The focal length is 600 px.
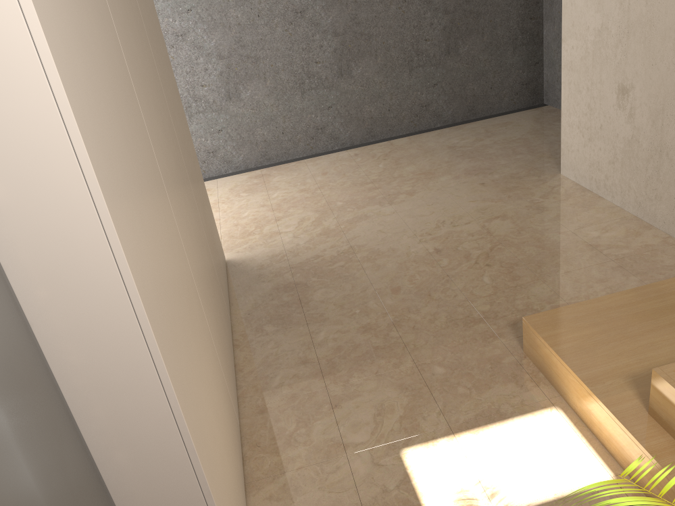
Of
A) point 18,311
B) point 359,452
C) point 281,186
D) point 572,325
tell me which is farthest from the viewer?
point 281,186

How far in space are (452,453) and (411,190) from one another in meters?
2.52

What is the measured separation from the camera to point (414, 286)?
3.18m

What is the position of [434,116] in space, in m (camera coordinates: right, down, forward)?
(0.91, -1.28, 5.63)

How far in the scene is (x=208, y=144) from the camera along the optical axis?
5.31m

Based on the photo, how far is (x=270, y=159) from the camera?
216 inches

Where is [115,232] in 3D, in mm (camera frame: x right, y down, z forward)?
(-433, -40, 1167)

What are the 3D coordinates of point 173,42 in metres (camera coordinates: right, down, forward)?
(-1.34, -1.72, 4.91)

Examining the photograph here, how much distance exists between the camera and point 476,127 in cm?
546

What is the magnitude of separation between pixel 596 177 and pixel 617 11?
39.4 inches

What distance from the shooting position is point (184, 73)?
16.5 ft

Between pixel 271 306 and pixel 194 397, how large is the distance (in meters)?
1.67

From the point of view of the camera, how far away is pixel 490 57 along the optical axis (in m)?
5.50

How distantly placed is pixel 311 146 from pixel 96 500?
450 centimetres

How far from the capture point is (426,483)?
203 cm

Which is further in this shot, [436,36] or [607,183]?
[436,36]

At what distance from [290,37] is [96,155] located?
4.24 m

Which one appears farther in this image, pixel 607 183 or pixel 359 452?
pixel 607 183

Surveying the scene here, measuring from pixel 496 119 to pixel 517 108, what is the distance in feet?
1.12

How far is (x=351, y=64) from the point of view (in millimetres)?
5271

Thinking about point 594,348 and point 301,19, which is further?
point 301,19

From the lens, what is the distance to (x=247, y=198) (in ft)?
15.7

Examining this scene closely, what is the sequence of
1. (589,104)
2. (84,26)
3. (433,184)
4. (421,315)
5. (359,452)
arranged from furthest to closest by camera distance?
(433,184)
(589,104)
(421,315)
(359,452)
(84,26)
